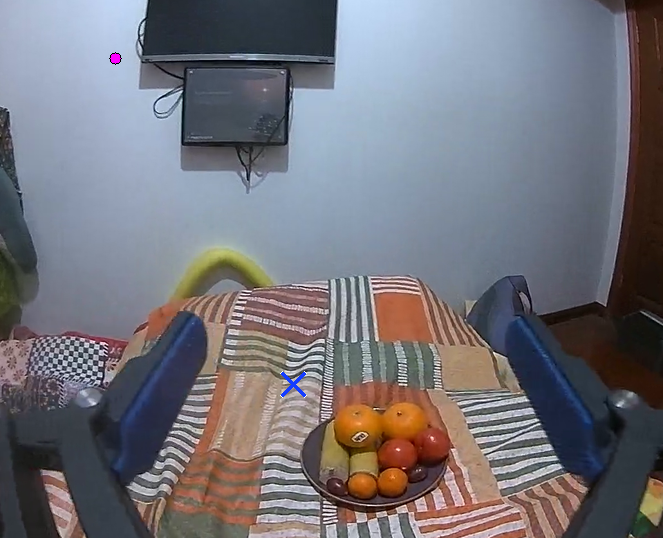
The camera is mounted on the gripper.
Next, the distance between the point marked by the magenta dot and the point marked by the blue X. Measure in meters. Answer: 1.4m
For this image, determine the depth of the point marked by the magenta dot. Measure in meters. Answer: 1.2m
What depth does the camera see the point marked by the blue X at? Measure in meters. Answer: 0.7m
